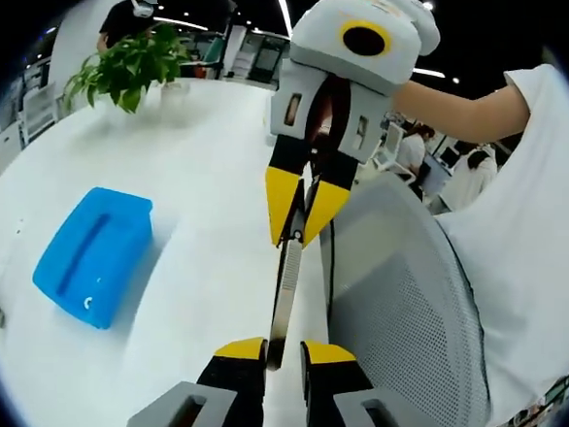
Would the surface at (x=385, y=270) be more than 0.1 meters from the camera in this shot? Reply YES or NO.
YES
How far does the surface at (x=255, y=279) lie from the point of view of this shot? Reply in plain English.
Roughly 0.253 meters from the viewpoint.
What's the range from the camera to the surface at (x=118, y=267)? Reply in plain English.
0.162 meters.
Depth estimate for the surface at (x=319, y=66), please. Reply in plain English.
Roughly 0.111 meters from the viewpoint.
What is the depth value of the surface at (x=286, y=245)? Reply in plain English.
0.118 meters from the camera.
